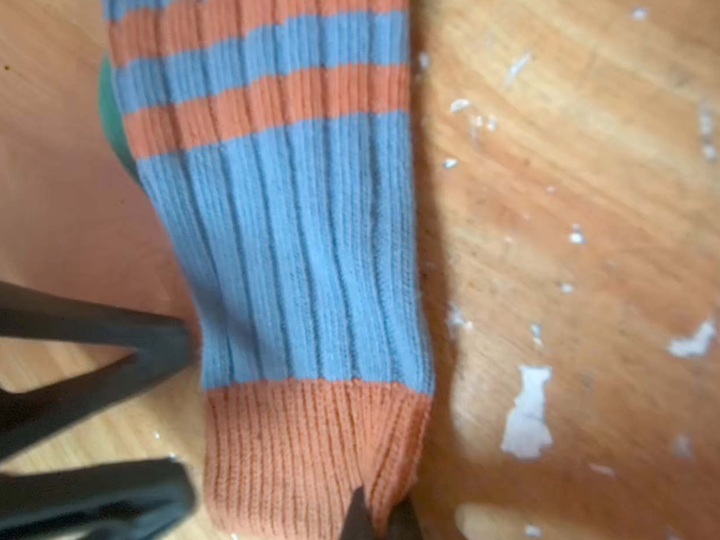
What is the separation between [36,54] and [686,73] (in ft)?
0.746

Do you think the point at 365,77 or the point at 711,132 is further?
the point at 365,77

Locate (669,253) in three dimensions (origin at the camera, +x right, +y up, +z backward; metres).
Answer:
(0.058, 0.003, -0.069)

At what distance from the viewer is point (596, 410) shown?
0.245 feet

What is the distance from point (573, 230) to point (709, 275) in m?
0.024

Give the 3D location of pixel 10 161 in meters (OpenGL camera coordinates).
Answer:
(-0.158, 0.045, -0.188)

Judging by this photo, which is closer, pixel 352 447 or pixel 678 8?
pixel 678 8

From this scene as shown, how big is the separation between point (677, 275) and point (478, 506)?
0.201 ft

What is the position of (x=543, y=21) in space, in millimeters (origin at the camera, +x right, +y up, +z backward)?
(38, 48, -80)

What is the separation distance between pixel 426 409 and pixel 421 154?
5.5 centimetres

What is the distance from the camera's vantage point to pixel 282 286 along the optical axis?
100 millimetres

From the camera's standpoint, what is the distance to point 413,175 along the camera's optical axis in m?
0.089

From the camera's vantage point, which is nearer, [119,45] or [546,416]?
[546,416]

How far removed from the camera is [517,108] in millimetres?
82

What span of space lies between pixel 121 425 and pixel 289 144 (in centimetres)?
12.3

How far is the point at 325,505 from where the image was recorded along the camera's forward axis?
9.5 centimetres

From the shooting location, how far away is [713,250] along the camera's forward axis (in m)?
0.066

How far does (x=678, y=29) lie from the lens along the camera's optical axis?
6.9 cm

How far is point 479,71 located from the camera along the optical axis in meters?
0.086

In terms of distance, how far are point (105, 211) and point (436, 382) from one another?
0.447ft

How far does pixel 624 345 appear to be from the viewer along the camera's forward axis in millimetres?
72
